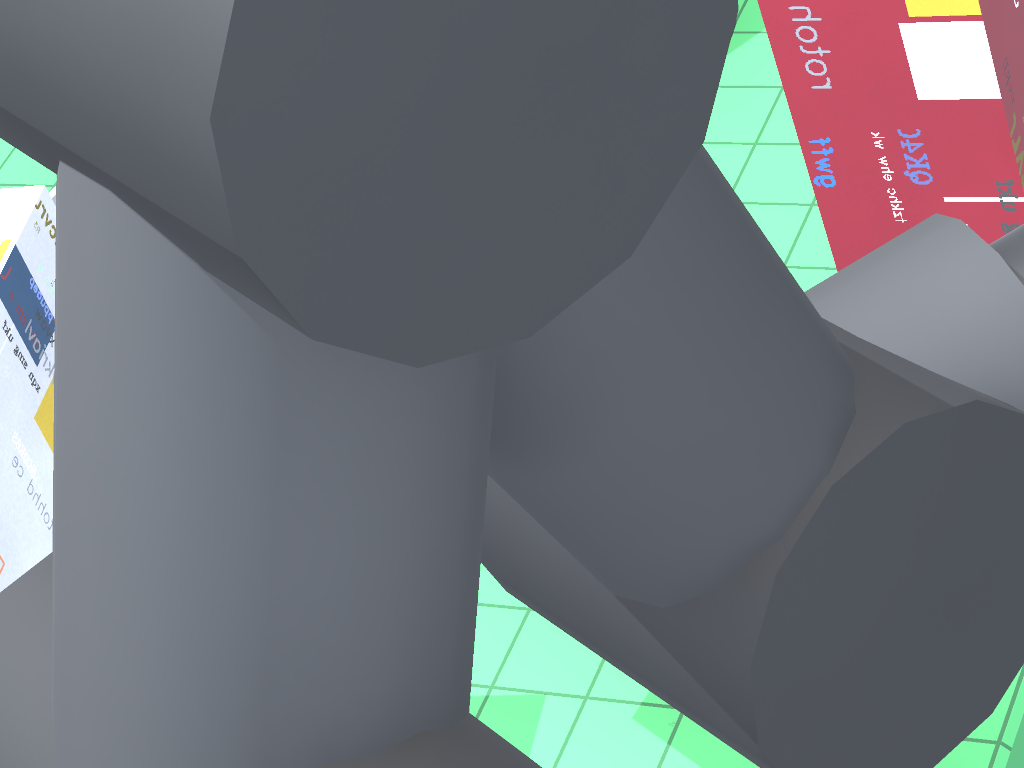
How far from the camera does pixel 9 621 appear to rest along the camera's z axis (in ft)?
1.761

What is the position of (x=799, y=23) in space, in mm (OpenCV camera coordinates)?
(70, -87, 729)

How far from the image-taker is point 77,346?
18.61 inches

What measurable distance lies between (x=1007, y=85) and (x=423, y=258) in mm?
325

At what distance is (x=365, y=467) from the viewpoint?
468mm

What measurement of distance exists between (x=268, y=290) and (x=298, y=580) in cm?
6.6

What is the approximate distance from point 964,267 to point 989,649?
84mm

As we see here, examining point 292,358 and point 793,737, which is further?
point 793,737

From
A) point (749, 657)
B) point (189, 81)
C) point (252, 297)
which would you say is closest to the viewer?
point (189, 81)

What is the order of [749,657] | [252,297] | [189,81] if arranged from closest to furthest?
[189,81]
[252,297]
[749,657]

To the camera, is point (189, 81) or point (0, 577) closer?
point (189, 81)

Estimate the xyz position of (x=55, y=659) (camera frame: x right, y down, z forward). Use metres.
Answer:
(-0.076, 0.046, 0.502)

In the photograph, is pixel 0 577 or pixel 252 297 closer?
pixel 252 297

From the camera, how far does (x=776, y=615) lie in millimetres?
613

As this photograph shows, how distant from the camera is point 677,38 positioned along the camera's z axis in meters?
0.452

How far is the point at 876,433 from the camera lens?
24.24 inches

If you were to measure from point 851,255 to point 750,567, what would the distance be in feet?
0.602

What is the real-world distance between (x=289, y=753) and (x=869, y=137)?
0.315 meters

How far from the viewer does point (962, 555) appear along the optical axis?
64.5cm

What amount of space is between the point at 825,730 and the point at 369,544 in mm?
193

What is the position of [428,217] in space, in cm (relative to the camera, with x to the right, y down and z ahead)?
(-1.2, -2.4, 43.5)

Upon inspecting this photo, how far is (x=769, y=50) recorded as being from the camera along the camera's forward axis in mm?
930

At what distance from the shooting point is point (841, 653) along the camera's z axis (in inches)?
24.86
